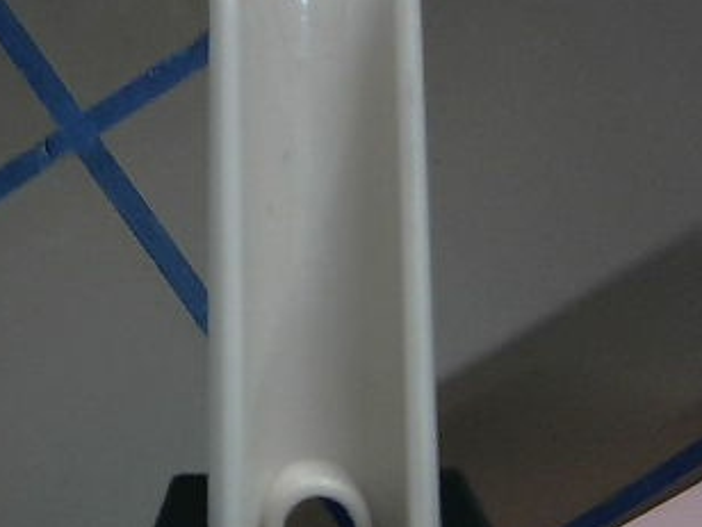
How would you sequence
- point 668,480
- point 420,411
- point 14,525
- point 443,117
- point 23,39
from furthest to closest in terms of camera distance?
point 668,480 > point 14,525 > point 443,117 > point 23,39 > point 420,411

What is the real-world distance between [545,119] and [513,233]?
4.1 centimetres

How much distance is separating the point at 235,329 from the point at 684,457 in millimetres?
313

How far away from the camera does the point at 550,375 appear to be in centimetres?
40.0

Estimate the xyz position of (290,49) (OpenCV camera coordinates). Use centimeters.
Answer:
(-0.9, -3.2, 15.5)

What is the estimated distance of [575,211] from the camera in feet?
1.249

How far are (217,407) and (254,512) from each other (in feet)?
0.054

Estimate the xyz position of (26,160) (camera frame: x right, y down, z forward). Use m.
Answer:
(-0.109, -0.034, 0.346)

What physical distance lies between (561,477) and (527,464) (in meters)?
0.014

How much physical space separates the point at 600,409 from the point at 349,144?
0.905ft

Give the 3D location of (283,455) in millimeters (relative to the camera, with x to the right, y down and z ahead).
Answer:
(-10, 28, 156)

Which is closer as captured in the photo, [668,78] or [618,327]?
[668,78]

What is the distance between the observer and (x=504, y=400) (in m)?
0.400

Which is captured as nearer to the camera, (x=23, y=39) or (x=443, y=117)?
(x=23, y=39)

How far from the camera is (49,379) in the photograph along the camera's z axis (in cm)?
37.2

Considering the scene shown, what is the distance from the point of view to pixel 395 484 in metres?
0.150

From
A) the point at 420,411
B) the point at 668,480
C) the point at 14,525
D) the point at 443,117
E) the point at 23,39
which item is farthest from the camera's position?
the point at 668,480

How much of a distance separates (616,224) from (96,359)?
0.189 meters

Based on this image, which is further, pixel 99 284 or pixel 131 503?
pixel 131 503

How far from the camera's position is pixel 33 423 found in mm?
376

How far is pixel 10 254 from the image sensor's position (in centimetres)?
35.5

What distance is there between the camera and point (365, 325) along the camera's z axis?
0.157m

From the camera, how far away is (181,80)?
0.345 meters
